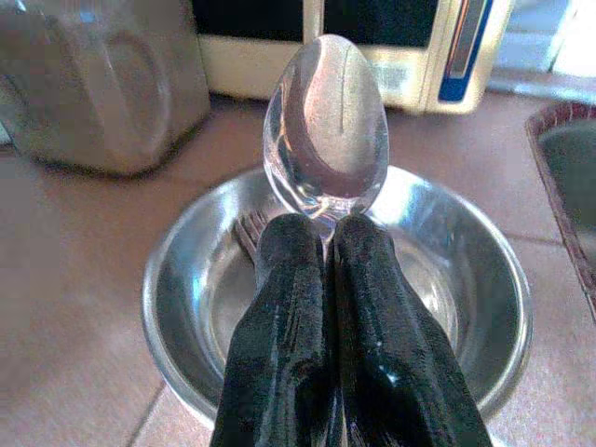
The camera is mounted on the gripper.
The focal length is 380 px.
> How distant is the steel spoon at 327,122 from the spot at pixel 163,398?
Approx. 13.3 centimetres.
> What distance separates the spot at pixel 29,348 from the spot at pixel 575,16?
Approx. 50.6 centimetres.
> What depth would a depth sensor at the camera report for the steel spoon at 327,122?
Approx. 12.5 centimetres.
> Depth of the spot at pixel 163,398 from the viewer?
Approx. 16.0 centimetres.
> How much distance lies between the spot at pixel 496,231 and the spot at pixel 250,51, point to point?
Approx. 21.7 centimetres.
